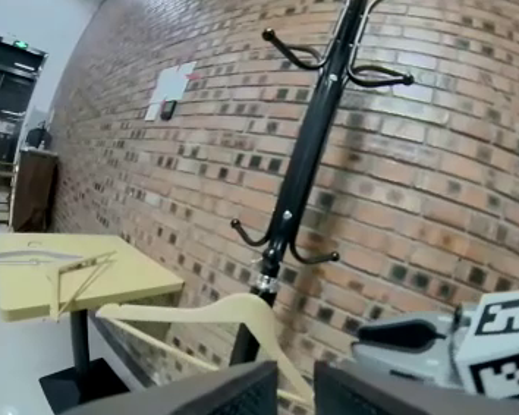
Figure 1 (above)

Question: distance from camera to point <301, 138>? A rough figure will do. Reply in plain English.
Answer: About 37 cm from the camera.

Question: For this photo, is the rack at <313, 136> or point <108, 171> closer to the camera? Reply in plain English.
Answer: Closer: the rack at <313, 136>

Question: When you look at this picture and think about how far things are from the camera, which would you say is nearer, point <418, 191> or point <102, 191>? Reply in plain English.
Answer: The closer one is point <418, 191>.

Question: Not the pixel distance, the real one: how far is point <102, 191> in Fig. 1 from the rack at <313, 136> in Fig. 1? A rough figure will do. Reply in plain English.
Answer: The distance is about 150 cm.

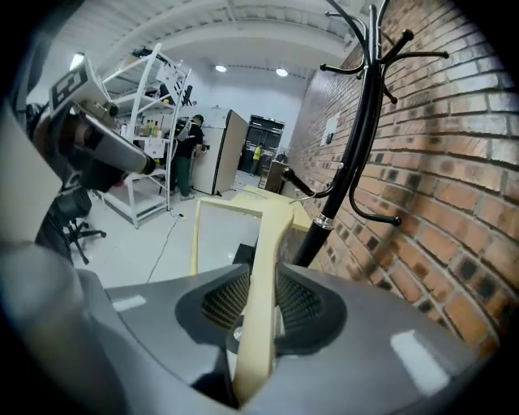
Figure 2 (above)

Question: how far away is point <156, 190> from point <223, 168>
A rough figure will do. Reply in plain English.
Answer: Around 141 cm, point to point.

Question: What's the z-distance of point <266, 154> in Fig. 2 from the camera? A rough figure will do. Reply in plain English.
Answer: Somewhere near 472 cm.

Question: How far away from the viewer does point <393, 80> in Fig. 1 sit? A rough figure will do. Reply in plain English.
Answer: The depth is 30 cm.

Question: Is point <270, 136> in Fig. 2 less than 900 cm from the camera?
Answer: Yes.

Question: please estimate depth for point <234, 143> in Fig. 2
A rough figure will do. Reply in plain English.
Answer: Its depth is about 261 cm.

